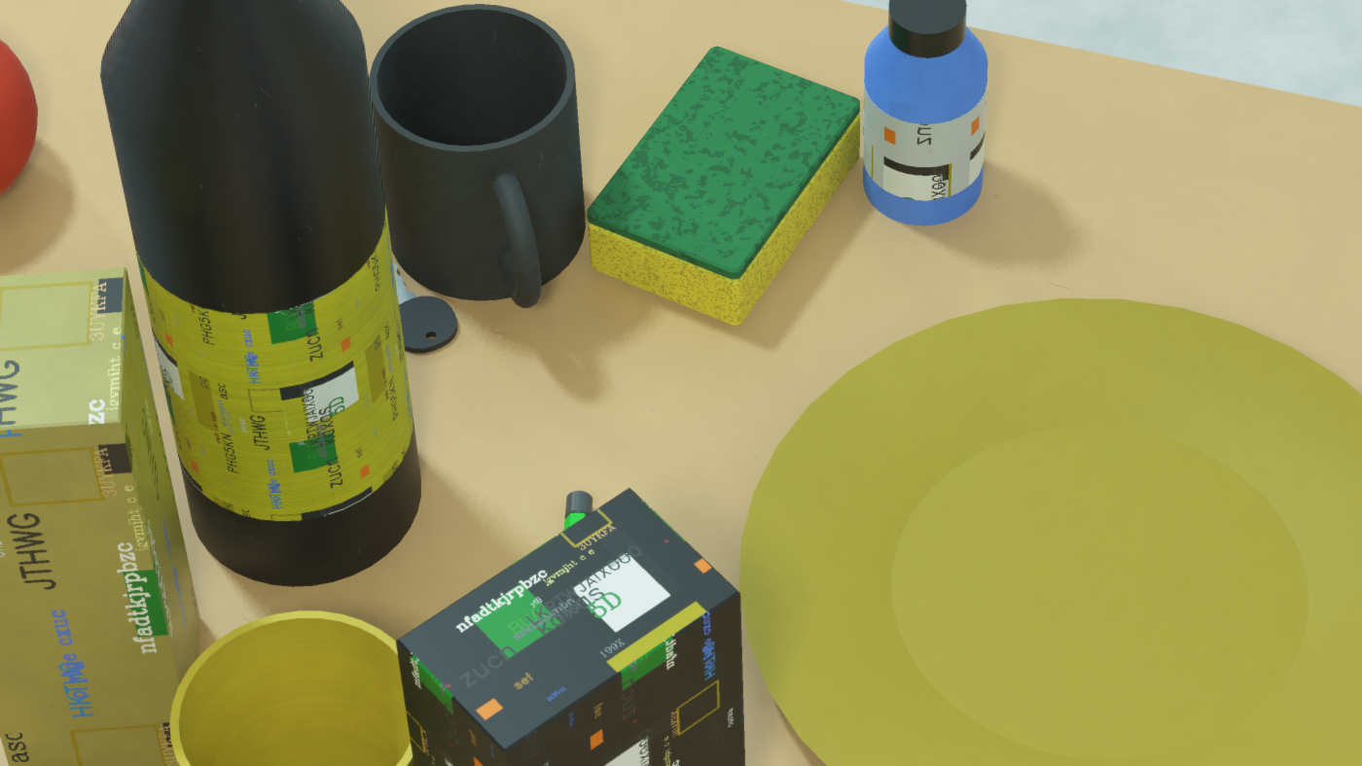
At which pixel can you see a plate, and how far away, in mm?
[1066, 548], 1420 mm

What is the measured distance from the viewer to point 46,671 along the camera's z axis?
1.324 meters

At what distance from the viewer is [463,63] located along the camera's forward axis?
1.516 meters

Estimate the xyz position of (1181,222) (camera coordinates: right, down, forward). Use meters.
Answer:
(0.199, -0.064, 1.528)

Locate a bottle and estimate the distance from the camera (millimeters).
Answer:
[924, 114], 1481 millimeters

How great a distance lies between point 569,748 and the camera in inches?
47.48

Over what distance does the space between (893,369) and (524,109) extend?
0.189 metres

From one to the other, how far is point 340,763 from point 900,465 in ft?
0.801

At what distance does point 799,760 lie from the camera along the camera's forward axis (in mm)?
1368

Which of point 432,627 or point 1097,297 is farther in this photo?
point 1097,297

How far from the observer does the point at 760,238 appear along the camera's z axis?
1483mm

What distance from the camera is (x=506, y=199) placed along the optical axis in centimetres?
144.4

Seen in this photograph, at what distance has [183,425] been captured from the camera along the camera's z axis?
4.518ft

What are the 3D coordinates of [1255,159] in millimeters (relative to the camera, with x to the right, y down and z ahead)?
(232, -90, 1548)

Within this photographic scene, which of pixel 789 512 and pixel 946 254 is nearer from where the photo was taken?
pixel 789 512

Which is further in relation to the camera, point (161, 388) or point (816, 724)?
point (161, 388)

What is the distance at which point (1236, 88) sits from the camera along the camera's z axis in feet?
5.163

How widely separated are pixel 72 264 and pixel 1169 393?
1.435ft

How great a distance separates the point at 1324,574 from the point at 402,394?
34.4 cm
